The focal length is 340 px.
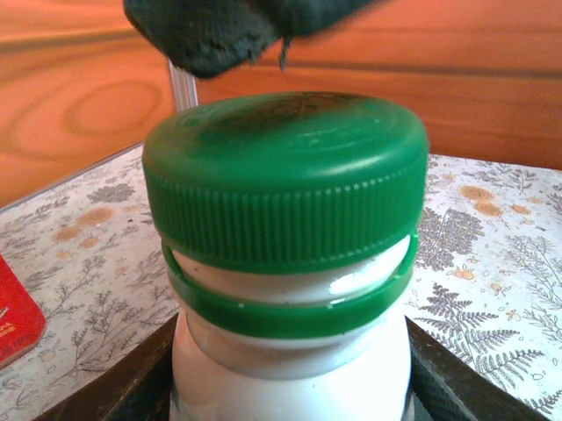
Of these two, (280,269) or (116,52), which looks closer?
(280,269)

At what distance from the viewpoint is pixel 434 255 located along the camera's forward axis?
0.342m

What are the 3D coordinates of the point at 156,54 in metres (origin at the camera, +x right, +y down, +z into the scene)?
(-0.250, -0.311, 0.681)

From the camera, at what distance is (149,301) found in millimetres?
296

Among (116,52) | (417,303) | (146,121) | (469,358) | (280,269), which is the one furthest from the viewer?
(146,121)

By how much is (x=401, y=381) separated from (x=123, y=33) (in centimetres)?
70.3

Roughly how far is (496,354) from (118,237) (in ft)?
1.212

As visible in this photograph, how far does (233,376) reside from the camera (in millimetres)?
63

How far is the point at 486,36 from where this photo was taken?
1.653 feet

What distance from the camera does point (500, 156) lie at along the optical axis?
56.9 cm

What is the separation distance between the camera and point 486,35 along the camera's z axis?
0.503m

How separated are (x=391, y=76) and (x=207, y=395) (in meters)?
0.609

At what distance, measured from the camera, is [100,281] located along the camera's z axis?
1.045 feet

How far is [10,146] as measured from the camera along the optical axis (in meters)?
0.472

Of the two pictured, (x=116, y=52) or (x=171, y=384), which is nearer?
(x=171, y=384)

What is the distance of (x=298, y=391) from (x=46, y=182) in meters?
0.600

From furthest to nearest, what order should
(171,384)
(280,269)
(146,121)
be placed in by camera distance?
(146,121), (171,384), (280,269)

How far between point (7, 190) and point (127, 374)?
0.554 m

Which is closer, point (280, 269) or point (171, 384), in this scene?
point (280, 269)

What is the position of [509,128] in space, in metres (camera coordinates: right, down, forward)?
(0.368, -0.131, 0.547)

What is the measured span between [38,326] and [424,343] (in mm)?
287

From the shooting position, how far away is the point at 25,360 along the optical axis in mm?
248

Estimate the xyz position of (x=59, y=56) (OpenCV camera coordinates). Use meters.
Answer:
(-0.334, -0.230, 0.509)
